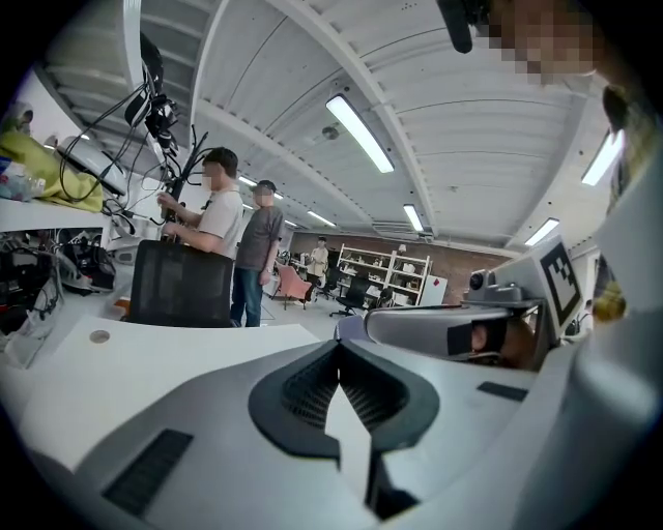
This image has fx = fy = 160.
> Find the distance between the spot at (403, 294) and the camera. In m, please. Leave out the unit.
3.98
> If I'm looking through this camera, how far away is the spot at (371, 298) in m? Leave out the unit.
4.33
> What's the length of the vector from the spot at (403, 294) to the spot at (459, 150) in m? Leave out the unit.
3.46
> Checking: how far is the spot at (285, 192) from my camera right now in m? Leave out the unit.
4.20
